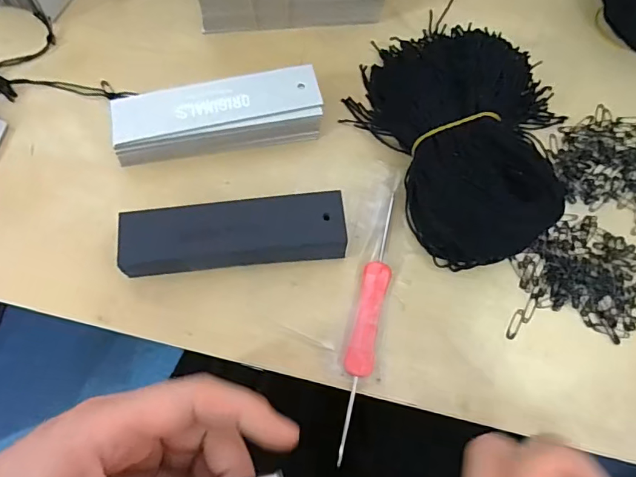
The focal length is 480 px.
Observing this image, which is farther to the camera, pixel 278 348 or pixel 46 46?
pixel 46 46

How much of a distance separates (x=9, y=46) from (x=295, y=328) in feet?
0.916

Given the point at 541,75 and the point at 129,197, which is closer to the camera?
the point at 129,197

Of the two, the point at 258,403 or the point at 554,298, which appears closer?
the point at 258,403

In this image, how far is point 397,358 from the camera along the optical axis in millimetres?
267

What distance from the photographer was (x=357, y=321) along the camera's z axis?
0.270 m

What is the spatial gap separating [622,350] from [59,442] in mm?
285

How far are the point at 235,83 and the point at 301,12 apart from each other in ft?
0.248

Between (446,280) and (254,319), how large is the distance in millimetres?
116

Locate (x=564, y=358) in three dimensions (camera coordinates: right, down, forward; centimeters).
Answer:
(13.9, 6.7, 26.7)

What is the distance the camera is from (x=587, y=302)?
277 millimetres

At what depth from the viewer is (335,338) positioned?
26.8cm

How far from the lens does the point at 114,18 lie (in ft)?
1.137

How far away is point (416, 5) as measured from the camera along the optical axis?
1.170ft

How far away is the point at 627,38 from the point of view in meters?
0.349

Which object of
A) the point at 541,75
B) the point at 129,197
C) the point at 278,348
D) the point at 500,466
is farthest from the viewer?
the point at 541,75

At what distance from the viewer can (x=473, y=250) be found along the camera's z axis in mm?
267

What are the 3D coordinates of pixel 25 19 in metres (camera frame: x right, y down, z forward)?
(-0.206, -0.155, 0.336)

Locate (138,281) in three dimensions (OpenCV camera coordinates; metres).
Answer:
(-0.105, 0.025, 0.279)

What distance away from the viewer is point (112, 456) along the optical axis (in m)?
0.187

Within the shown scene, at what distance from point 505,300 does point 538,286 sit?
22 millimetres

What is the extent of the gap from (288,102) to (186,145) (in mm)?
68

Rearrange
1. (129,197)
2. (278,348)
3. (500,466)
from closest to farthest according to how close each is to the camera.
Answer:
(500,466) < (278,348) < (129,197)
